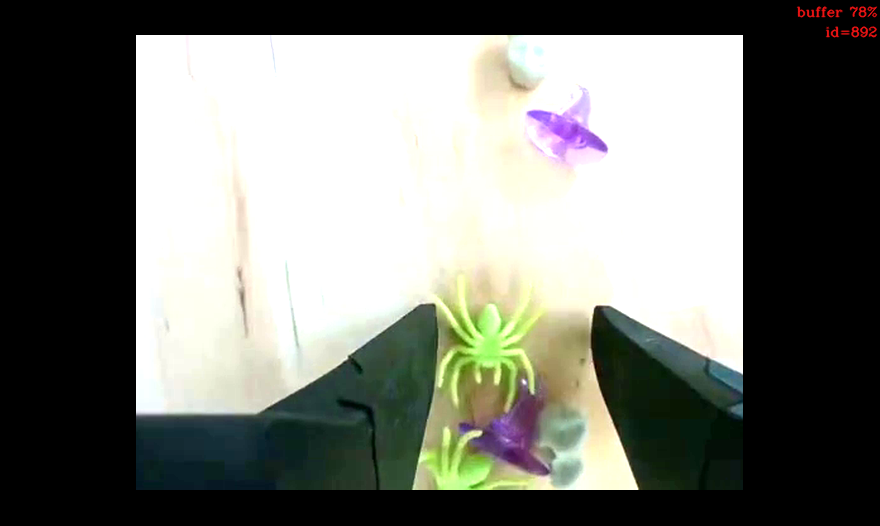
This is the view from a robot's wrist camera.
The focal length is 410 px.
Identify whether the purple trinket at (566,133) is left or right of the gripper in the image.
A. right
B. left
A
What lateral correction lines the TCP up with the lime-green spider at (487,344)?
left by 1.0 cm
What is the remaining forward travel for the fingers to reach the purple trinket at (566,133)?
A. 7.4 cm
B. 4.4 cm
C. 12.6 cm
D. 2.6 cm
D
